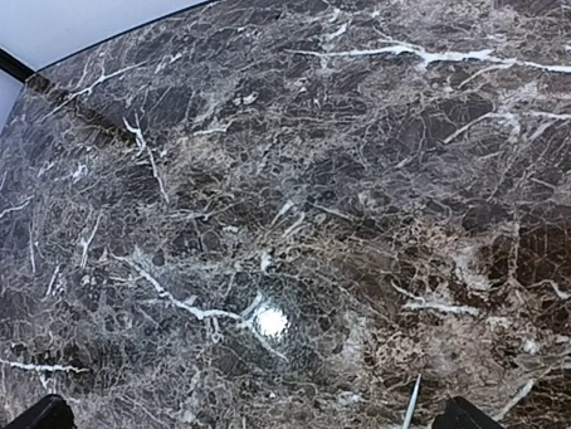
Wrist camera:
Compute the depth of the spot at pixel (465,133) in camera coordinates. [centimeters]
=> About 28.5 centimeters
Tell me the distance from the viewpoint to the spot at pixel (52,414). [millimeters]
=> About 80 millimeters
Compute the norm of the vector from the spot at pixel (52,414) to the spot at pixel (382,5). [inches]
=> About 15.7 inches
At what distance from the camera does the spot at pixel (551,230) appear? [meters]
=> About 0.234 meters
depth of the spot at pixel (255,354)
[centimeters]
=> About 30.2 centimeters
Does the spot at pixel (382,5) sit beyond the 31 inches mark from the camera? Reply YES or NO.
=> NO
